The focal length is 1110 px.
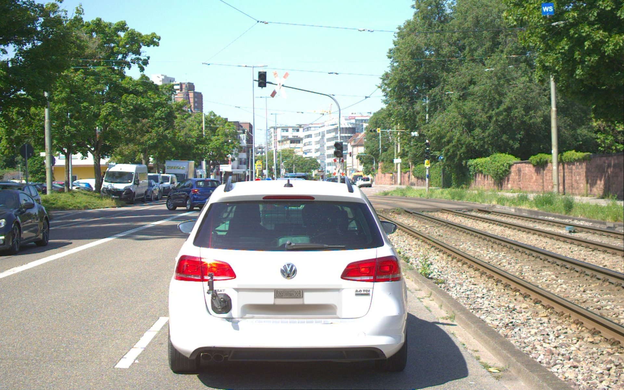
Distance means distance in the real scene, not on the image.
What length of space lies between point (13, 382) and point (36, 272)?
363 inches

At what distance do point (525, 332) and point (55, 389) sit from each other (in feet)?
15.3

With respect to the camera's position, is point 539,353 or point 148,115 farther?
point 148,115

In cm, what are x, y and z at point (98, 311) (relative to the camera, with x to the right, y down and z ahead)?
(-228, 129, 1201)

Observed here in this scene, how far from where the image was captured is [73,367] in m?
8.53

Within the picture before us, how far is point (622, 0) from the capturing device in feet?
136

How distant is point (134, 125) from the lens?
239 feet

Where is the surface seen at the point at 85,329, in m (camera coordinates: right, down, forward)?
(-2.14, 1.31, 10.60)

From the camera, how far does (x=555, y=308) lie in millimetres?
12512

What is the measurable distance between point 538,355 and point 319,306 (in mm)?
2675

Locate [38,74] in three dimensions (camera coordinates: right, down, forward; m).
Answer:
(-10.31, -4.39, 42.30)

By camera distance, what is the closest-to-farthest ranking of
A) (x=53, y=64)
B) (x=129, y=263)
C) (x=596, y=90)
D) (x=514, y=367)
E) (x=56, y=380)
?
(x=56, y=380)
(x=514, y=367)
(x=129, y=263)
(x=53, y=64)
(x=596, y=90)

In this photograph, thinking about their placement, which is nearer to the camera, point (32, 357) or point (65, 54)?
point (32, 357)

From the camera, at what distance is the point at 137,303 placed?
1281 centimetres

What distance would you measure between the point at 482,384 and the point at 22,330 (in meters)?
4.70

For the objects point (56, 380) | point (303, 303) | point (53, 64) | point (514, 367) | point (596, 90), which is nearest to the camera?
point (303, 303)

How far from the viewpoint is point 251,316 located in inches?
281

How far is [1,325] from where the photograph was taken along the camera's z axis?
1083cm

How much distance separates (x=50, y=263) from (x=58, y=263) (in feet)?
0.41

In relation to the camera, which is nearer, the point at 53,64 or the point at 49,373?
the point at 49,373

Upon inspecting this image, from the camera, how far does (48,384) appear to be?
7.88m

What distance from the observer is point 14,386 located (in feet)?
25.6

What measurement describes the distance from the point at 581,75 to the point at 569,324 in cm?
3683
